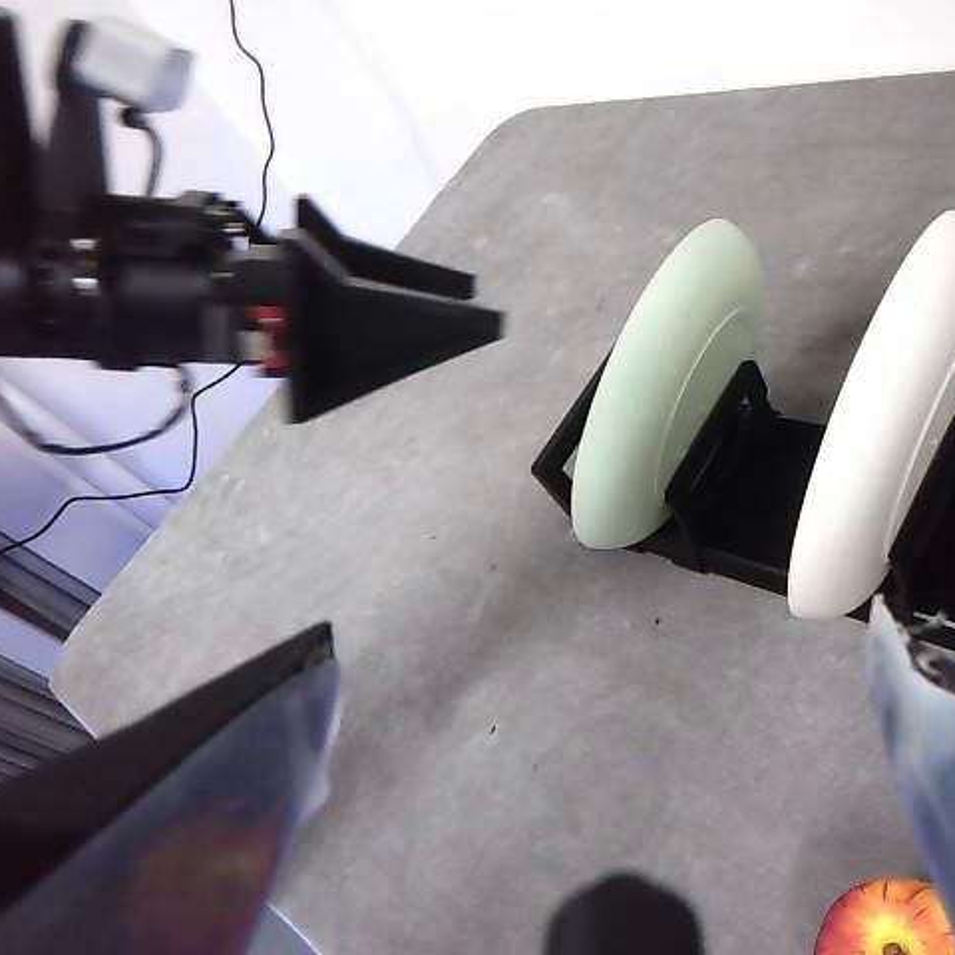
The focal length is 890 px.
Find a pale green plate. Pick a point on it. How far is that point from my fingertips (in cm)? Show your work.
Where the fingertips would meet: pixel (609, 647), depth ≈ 13.4 cm
Pale green plate: pixel (685, 339), depth ≈ 42.9 cm
Forward = object depth - fingertip depth = 42.9 - 13.4 = 29.5 cm
Right of the fingertips ≈ 3.6 cm
Down from the fingertips ≈ -9.1 cm
Straight-line distance = √(forward² + right² + down²) = √(29.5² + 3.6² + (-9.1)²) = 31.1 cm
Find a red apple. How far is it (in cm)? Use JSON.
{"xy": [884, 916], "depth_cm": 35.2}
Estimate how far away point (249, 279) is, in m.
0.32
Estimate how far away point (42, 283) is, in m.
0.31
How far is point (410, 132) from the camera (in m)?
1.22
